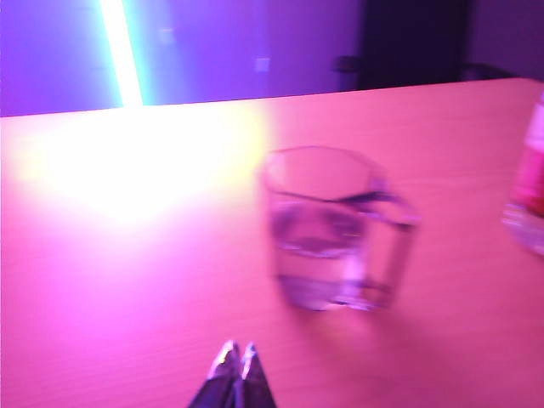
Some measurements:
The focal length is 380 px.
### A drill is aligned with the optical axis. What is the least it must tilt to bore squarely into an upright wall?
32 deg.

